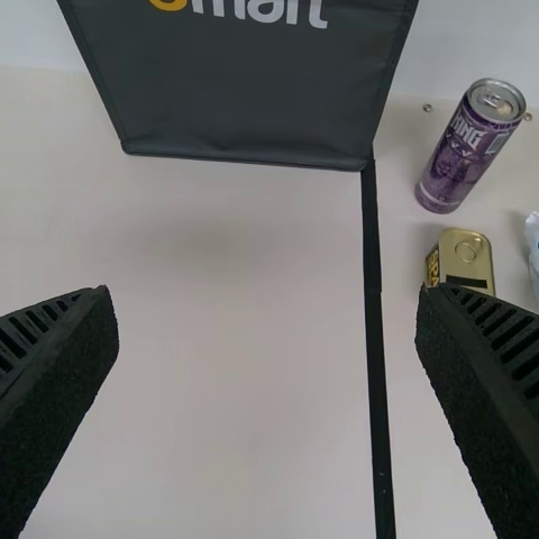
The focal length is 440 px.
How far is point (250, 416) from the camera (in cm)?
41.0
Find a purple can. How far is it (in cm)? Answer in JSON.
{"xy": [489, 115], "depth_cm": 39.1}
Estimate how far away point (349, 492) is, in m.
0.389
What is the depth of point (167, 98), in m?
0.452
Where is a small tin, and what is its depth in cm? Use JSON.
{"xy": [460, 257], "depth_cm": 44.9}
